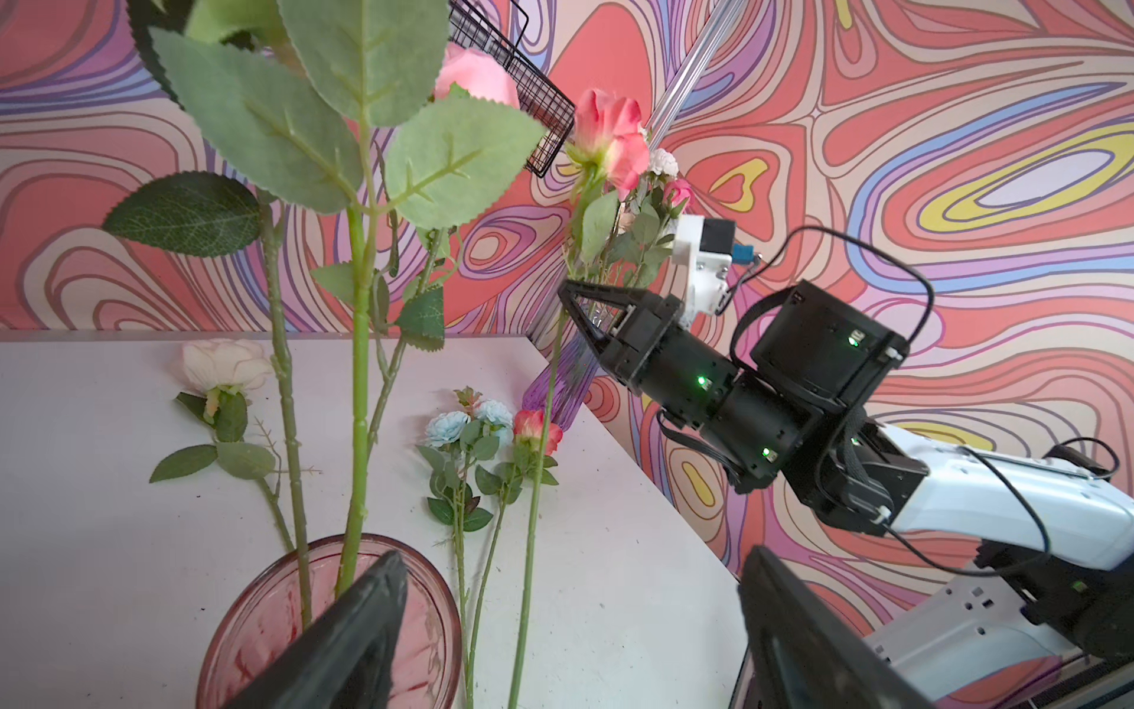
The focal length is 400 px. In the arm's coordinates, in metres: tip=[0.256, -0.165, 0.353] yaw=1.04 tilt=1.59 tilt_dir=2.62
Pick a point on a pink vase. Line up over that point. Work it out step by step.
Pink vase: pixel (245, 613)
Where the gripper would land: below the picture
Offset right in the picture: about -0.073 m
Offset up in the picture: about 0.042 m
Picture right, in the arm's axes = (cos(yaw), sin(yaw)) = (cos(1.04), sin(1.04)) = (0.506, 0.862)
Picture up, in the arm's axes = (-sin(yaw), cos(yaw)) = (-0.862, 0.506)
Move = offset right * picture right + offset up * picture up = -0.073 * (0.506, 0.862) + 0.042 * (-0.862, 0.506) = (-0.073, -0.042) m
Goal = tip + move = (0.256, -0.165) + (-0.073, -0.042) = (0.183, -0.207) m
Length of the move = sqrt((-0.073)^2 + (-0.042)^2) = 0.084 m
Lined up before moving (within 0.02 m)? 0.084 >= 0.02, so no
